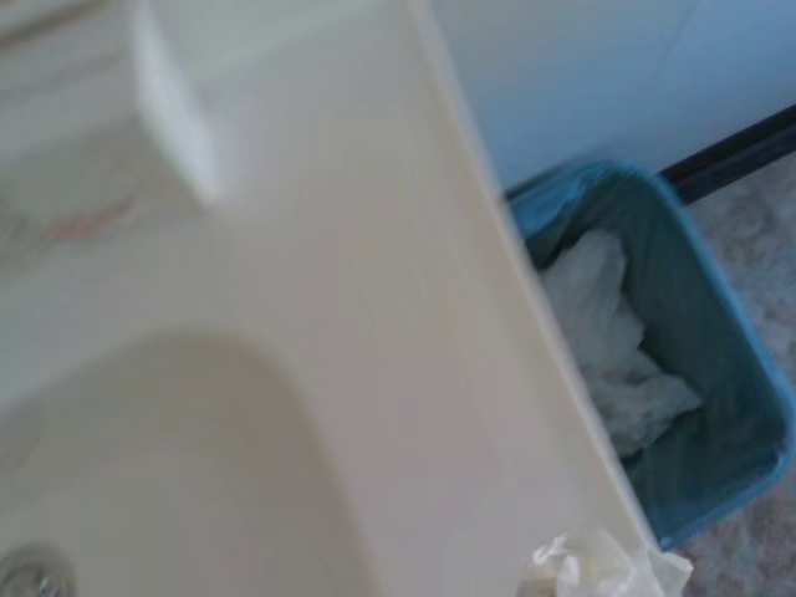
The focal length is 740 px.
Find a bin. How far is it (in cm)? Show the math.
Position in the image: (736, 361)
Edges: (589, 163), (742, 505)
Apparent size = sqrt((742 - 589)**2 + (505 - 163)**2) = 375 px
Actual size ~ 38.0 cm
Distance = focal length * actual size / apparent size = 740 * 38.0 / 375 = 75.0 cm
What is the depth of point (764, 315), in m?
1.202
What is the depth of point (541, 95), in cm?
61.8
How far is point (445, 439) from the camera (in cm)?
41.8
